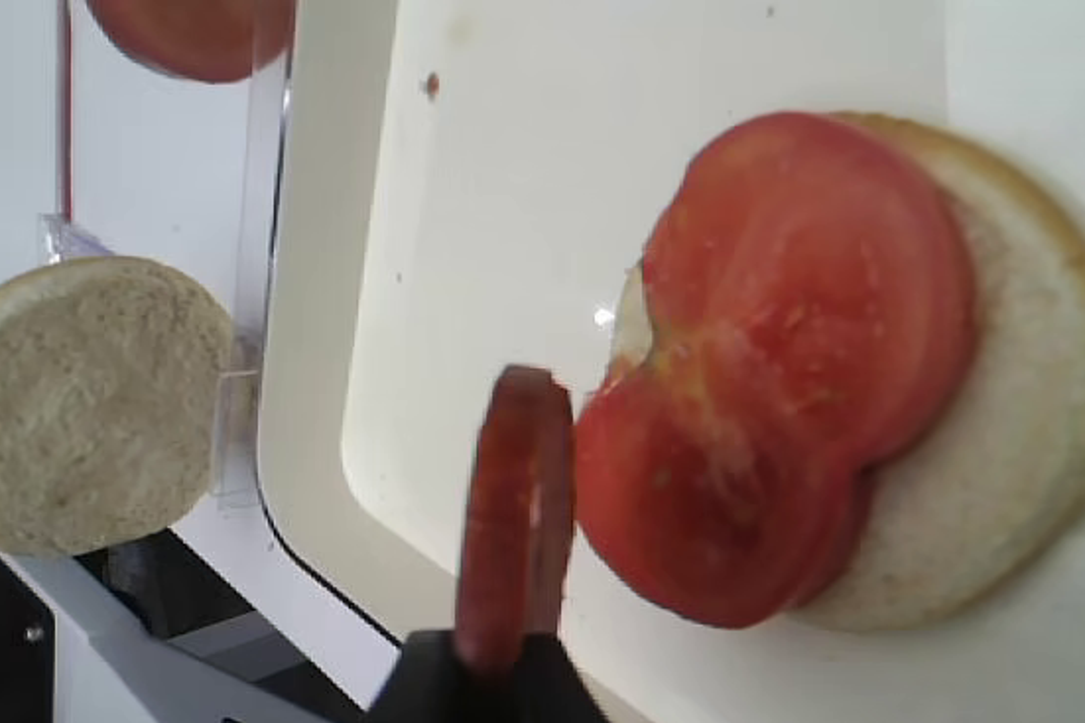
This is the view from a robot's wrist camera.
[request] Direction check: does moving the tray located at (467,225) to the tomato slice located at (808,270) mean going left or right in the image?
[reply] right
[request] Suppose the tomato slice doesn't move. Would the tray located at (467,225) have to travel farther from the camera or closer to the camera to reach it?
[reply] closer
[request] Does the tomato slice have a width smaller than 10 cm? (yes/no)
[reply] yes
